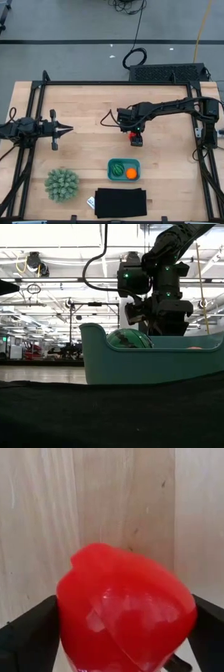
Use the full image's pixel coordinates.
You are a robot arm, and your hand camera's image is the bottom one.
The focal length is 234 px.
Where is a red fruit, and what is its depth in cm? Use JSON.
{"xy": [124, 616], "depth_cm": 7.4}
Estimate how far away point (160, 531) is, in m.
0.11
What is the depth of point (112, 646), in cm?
7.5
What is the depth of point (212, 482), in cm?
10.3
